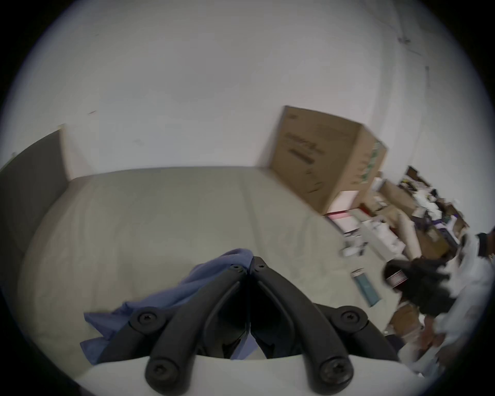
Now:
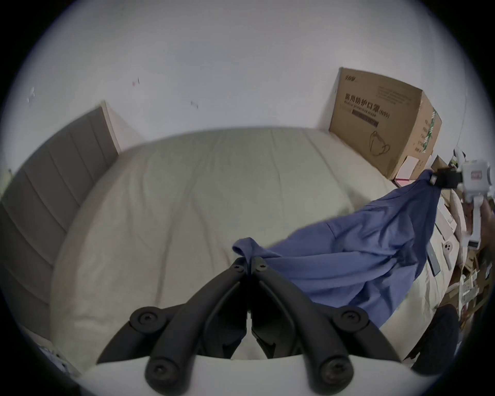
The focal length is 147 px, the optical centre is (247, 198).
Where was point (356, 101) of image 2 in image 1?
[295, 139]
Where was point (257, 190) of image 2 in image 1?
[173, 238]
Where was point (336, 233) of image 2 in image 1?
hidden
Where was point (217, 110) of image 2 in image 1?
[158, 149]
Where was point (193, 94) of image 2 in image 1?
[138, 130]
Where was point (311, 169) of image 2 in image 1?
[232, 215]
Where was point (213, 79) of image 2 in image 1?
[157, 117]
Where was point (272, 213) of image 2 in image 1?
[182, 262]
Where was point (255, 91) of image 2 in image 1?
[195, 130]
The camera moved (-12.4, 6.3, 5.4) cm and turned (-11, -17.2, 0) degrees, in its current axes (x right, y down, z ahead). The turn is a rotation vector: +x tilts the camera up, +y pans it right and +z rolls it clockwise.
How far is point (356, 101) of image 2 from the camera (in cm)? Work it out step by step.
Match in image 1: (295, 139)
Lens distortion: too large to triangulate
Estimated depth ~ 58.4 cm
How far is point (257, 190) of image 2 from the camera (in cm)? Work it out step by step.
Match in image 1: (173, 238)
Lens distortion: too large to triangulate
Estimated depth ~ 42.3 cm
